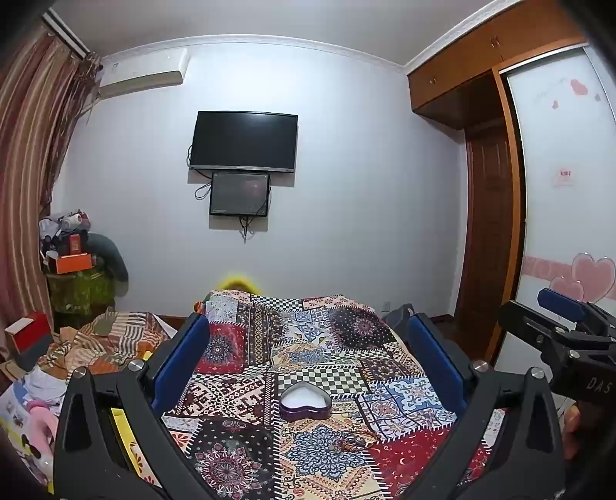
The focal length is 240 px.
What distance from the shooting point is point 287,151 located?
1.53 meters

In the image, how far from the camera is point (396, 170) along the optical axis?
71.01 inches

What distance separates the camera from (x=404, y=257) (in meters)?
1.92

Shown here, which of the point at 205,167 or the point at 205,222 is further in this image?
the point at 205,222

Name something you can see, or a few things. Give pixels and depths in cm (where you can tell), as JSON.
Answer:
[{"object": "purple heart-shaped tin", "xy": [305, 402], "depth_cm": 39.4}, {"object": "patchwork cloth", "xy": [327, 346]}, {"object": "TV", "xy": [243, 142], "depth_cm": 145.4}]

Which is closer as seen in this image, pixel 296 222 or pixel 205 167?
pixel 205 167

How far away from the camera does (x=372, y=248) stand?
183.6cm

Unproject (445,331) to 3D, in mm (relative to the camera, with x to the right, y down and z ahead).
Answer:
(1315, 808, 1905)

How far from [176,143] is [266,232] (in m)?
0.96

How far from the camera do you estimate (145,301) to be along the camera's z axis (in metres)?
1.48

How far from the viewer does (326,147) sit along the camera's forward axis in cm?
165.4

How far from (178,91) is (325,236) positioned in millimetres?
1660

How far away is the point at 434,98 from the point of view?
144.4cm

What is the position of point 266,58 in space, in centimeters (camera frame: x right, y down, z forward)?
(-34.1, -154.2, 144.4)

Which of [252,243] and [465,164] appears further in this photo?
[465,164]

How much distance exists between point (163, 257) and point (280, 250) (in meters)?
0.88

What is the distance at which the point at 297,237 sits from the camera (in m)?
1.69

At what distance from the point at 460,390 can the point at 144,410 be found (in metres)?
0.10
